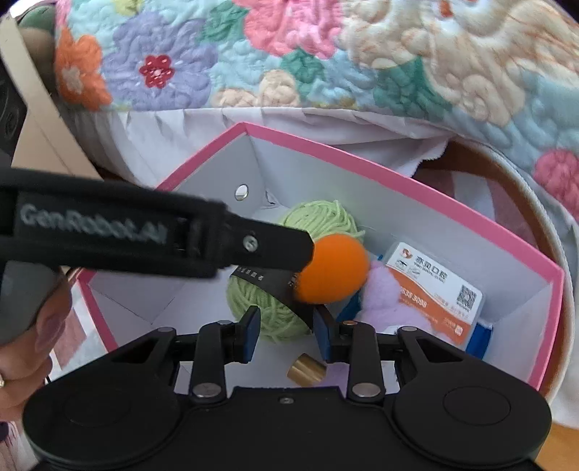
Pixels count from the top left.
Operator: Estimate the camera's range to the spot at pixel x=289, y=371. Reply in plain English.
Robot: Along the camera's viewing axis, the spot at pixel x=289, y=371 is 18.4 centimetres out.
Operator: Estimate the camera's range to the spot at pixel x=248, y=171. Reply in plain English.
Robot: Along the camera's viewing axis, the spot at pixel x=248, y=171 is 26.3 centimetres out.
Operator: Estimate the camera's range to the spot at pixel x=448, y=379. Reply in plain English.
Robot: Along the camera's viewing axis, the spot at pixel x=448, y=379 is 5.4 centimetres out.
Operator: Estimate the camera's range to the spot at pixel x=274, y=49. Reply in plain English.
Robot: Along the camera's viewing axis, the spot at pixel x=274, y=49 is 19.9 centimetres out.
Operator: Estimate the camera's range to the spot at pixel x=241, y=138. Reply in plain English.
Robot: Along the camera's viewing axis, the spot at pixel x=241, y=138 is 23.2 centimetres out.
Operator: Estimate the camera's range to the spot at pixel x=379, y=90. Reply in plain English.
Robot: Along the camera's viewing axis, the spot at pixel x=379, y=90 is 16.1 centimetres out.
